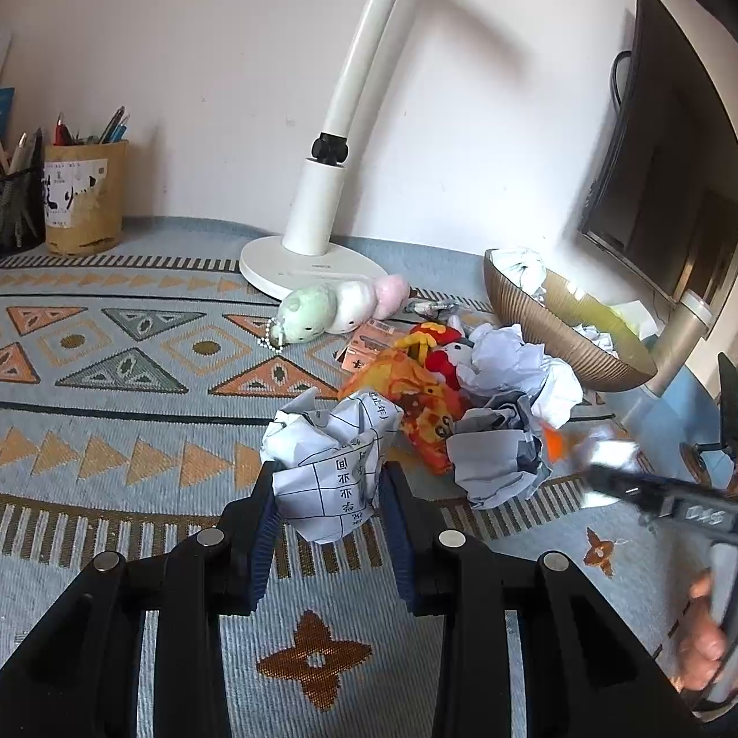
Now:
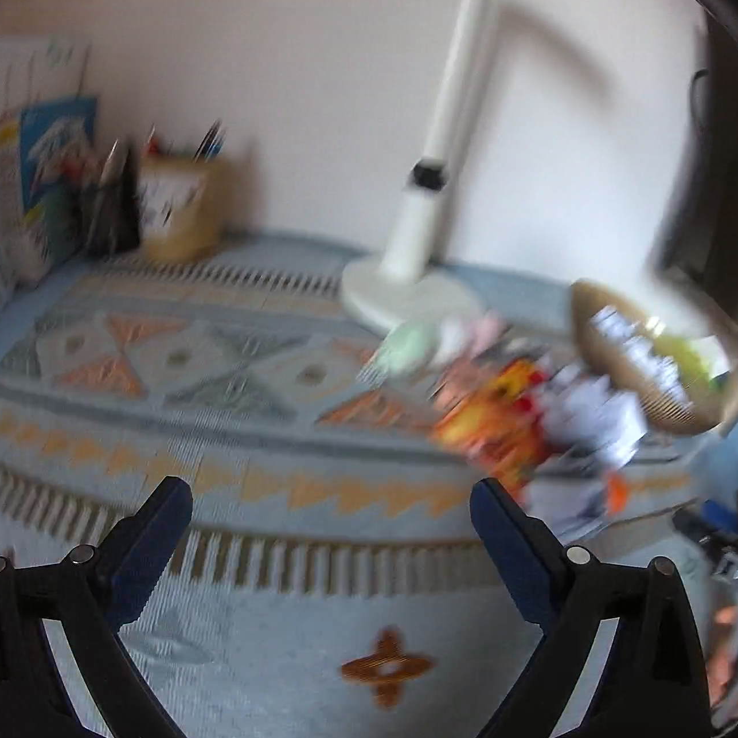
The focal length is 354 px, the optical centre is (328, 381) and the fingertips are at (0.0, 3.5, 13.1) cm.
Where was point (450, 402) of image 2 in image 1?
[355, 365]
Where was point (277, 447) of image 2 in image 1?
[168, 422]
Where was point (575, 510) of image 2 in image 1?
[505, 464]
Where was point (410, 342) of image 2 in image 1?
[308, 304]
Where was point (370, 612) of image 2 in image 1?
[282, 598]
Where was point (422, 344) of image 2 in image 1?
[322, 306]
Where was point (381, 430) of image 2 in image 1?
[280, 397]
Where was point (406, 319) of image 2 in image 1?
[305, 286]
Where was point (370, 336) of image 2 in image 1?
[270, 309]
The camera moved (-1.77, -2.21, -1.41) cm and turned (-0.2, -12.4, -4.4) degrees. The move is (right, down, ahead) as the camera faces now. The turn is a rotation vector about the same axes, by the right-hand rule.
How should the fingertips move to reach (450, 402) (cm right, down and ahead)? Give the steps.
Same point in image 1: (355, 365)
Lens distortion: small
With the camera's turn undone = (355, 365) rotated by (0.2, 12.4, 4.4) degrees = (436, 368)
Shift in y = 368 - 402 = -34 px
Pixels from centre = 368 - 381 = -13 px
Depth = (focal length * move down - pixels from centre * move ahead) / shift = (354 * (-2.21) - (-13) * (-1.41)) / (-34) = (-782.34 - 18.33) / (-34) = -800.67 / (-34) = 23.5 cm
Right of the camera ≈ 8.5 cm
Down from the camera ≈ 1.5 cm
From the fingertips = (right, down, depth) - fingertips = (8.5, 1.5, 23.5) - (0.0, 3.5, 13.1) = (8.5, -2.0, 10.4) cm
Between the fingers? no
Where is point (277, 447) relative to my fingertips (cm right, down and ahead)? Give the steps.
Same point in image 1: (168, 422)
Lens distortion: small
With the camera's turn undone = (168, 422) rotated by (0.2, 12.4, 4.4) degrees = (251, 409)
Shift in y = 409 - 447 = -38 px
Pixels from centre = 409 - 381 = 28 px
Depth = (focal length * move down - pixels from centre * move ahead) / shift = (354 * (-2.21) - 28 * (-1.41)) / (-38) = (-782.34 - (-39.48)) / (-38) = -742.86 / (-38) = 19.5 cm
Right of the camera = (x - centre x) * depth / focal length = (277 - 328) * 19.5 / 354 = -2.8 cm
Down from the camera = (y - centre y) * depth / focal length = (447 - 381) * 19.5 / 354 = 3.6 cm
From the fingertips = (right, down, depth) - fingertips = (-2.8, 3.6, 19.5) - (0.0, 3.5, 13.1) = (-2.8, 0.1, 6.4) cm
Between the fingers? no
